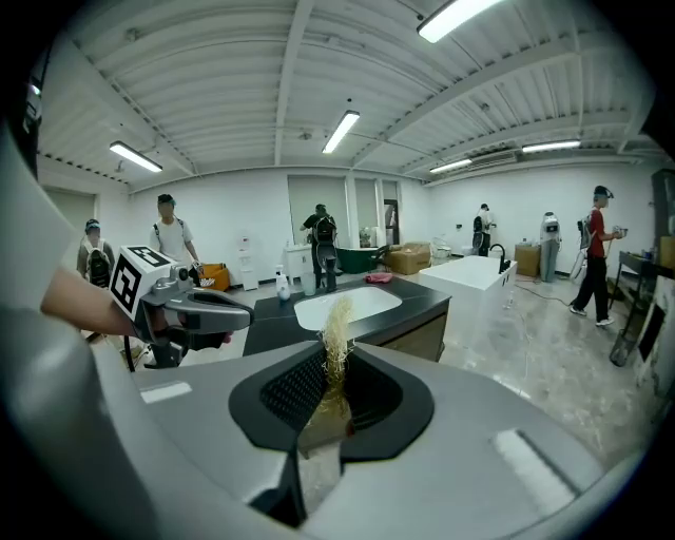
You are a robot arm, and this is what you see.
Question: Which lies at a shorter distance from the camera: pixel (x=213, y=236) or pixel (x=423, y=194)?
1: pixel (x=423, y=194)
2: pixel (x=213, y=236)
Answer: 2

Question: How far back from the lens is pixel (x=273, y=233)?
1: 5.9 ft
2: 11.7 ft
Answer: 2

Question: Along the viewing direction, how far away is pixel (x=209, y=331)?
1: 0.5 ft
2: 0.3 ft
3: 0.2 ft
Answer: 1

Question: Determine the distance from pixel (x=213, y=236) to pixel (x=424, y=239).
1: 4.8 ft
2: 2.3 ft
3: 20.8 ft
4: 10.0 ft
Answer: 3

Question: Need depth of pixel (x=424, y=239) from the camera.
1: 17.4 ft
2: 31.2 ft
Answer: 1

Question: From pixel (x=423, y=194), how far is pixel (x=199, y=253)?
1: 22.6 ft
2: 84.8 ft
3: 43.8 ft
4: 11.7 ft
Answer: 1

